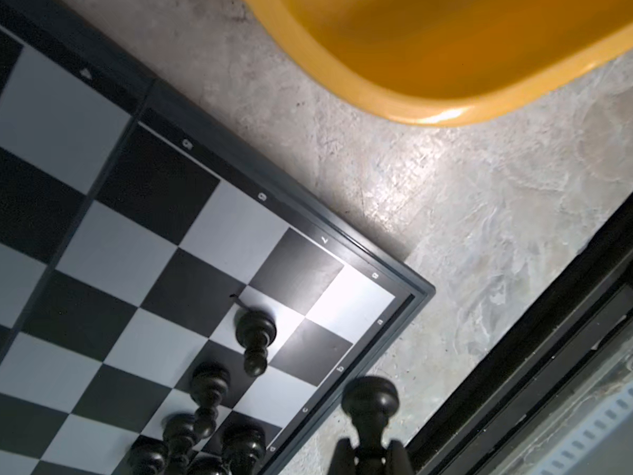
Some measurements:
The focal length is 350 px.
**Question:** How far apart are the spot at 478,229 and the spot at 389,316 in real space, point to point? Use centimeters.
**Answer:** About 6.1 centimeters.

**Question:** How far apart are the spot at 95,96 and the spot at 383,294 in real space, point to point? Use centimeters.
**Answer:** About 11.5 centimeters.

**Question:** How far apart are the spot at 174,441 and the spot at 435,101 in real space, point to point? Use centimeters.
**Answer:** About 15.7 centimeters.

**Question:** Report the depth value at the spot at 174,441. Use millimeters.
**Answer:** About 154 millimeters.

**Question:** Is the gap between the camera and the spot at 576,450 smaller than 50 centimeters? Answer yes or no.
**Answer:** Yes.

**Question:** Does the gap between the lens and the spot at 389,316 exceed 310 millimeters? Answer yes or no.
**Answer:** No.

